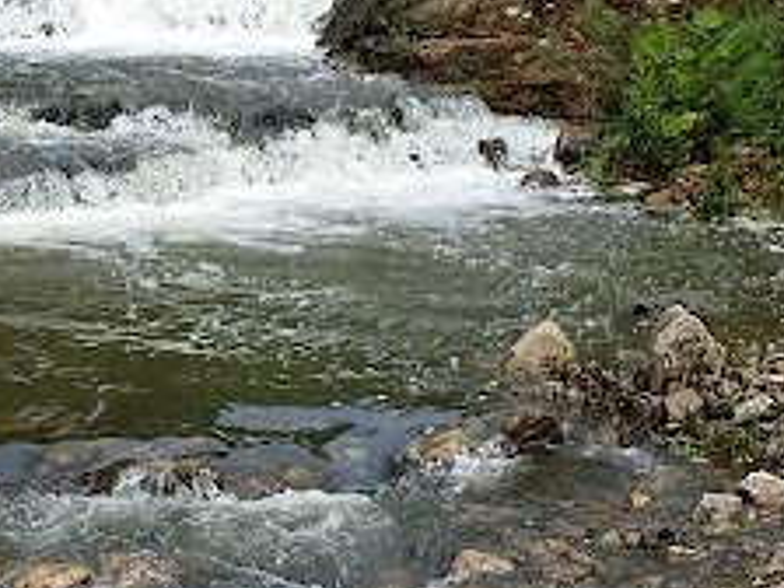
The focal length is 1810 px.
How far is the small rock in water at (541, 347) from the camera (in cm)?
746.7
